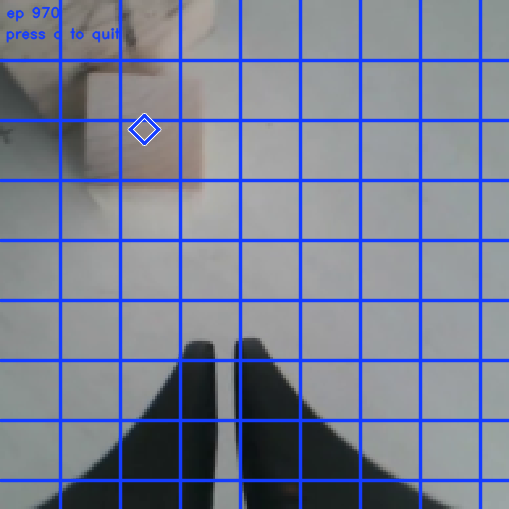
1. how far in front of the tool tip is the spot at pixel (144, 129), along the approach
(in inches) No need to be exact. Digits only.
3
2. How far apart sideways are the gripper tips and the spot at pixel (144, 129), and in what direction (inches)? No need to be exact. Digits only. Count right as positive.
-1
